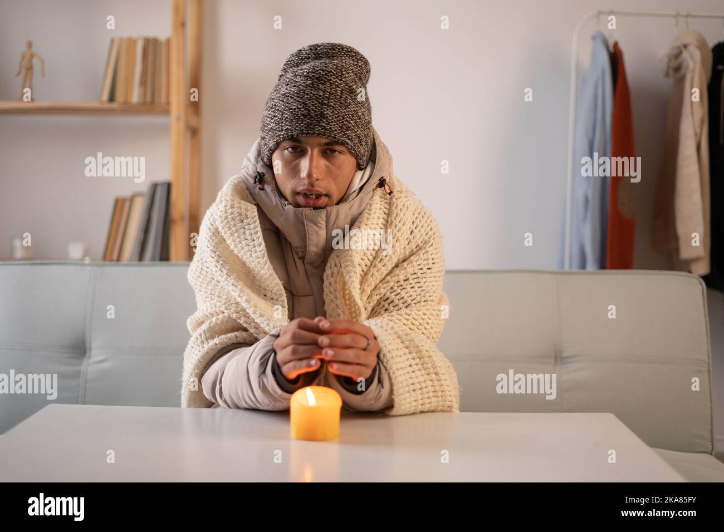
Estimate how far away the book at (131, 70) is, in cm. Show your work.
Opposite edges: (133, 38), (128, 103)
Real size ≈ 23.7 cm
Size in the image = √((133 − 128)² + (103 − 38)²) = 65 px
Focal length ≈ 660 px
Distance = focal length × real size / size in the image = 660 × 23.7 / 65 = 240.6 cm
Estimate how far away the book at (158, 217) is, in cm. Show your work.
Opposite edges: (158, 182), (155, 261)
Real size ≈ 29.0 cm
Size in the image = √((158 − 155)² + (261 − 182)²) = 79 px
Distance = focal length × real size / size in the image = 660 × 29.0 / 79 = 242.3 cm
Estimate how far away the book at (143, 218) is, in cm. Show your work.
Opposite edges: (153, 182), (135, 261)
Real size ≈ 29.9 cm
Size in the image = √((153 − 135)² + (261 − 182)²) = 81 px
Distance = focal length × real size / size in the image = 660 × 29.9 / 81 = 243.6 cm
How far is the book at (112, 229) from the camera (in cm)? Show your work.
Opposite edges: (117, 197), (107, 261)
Real size ≈ 24.2 cm
Size in the image = √((117 − 107)² + (261 − 197)²) = 65 px
Distance = focal length × real size / size in the image = 660 × 24.2 / 65 = 245.7 cm
